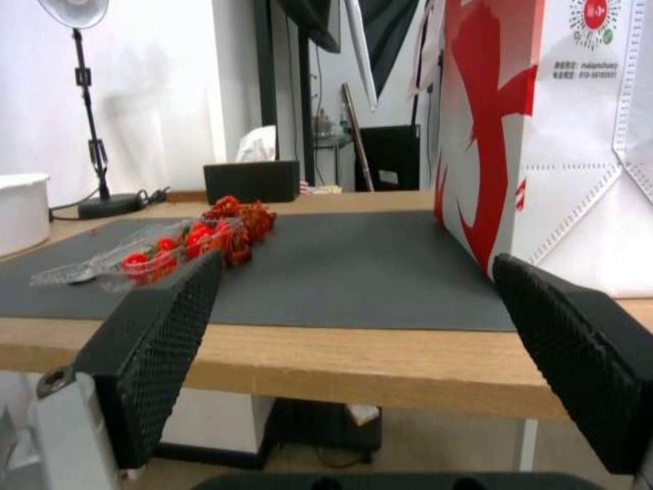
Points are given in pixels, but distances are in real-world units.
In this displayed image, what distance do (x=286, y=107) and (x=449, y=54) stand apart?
0.899m

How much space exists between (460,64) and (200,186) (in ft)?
2.507

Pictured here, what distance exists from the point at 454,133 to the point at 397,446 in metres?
1.067

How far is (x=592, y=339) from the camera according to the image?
0.255 ft

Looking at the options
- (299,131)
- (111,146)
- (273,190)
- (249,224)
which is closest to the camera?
(249,224)

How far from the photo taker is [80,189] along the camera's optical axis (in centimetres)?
107.0

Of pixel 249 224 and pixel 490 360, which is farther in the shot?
pixel 249 224

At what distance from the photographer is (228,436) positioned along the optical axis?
121.6cm

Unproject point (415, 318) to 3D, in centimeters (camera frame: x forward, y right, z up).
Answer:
(30.9, 8.1, -5.2)

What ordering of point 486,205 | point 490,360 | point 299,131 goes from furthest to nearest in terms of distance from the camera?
point 299,131 > point 486,205 > point 490,360

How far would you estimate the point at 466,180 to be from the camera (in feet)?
1.336

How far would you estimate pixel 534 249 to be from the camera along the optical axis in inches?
12.26

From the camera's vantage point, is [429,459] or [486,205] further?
[429,459]

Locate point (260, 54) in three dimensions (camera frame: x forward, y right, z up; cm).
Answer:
(101.0, -21.0, 43.8)

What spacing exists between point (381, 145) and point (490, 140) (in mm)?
2567

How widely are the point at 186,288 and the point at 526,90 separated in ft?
1.008

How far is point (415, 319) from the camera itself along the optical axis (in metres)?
0.307

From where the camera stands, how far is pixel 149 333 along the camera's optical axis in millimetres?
79

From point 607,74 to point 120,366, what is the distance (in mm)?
376

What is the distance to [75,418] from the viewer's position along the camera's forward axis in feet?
0.207

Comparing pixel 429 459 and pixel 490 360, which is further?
pixel 429 459

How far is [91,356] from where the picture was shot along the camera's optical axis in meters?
0.073

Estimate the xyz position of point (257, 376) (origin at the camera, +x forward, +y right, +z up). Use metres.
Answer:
(0.269, -0.058, -0.080)
